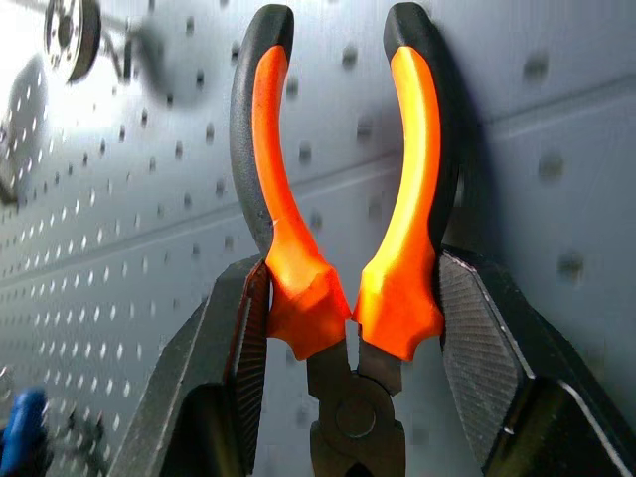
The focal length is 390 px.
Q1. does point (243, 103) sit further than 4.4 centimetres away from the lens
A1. yes

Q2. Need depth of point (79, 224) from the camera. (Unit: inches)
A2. approximately 10.1 inches

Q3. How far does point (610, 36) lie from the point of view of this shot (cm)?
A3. approximately 8.7 centimetres

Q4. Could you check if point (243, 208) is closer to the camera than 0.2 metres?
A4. yes

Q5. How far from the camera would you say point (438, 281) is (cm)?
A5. approximately 8.8 centimetres

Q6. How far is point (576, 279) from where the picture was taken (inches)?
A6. approximately 3.7 inches

